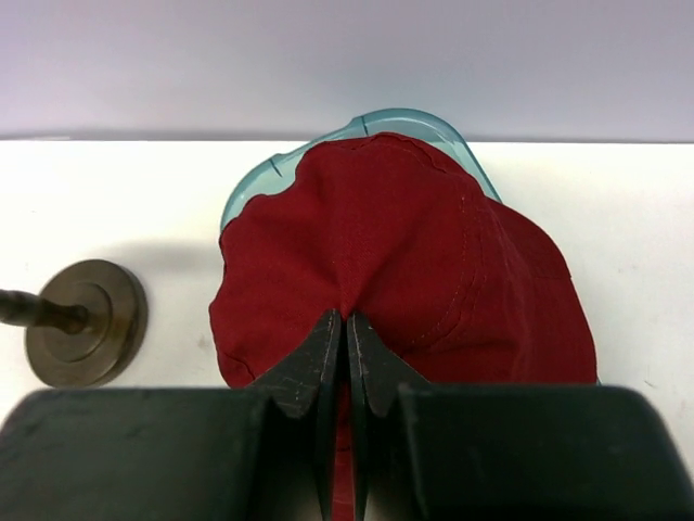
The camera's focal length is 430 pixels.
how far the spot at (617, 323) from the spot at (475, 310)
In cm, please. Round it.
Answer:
32 cm
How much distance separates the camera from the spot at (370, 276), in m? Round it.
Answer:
0.14 m
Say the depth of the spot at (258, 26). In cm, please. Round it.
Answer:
36 cm
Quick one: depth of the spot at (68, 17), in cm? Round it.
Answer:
39 cm
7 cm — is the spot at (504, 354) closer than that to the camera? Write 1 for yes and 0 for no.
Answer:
0
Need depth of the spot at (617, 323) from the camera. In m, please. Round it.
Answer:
0.39 m
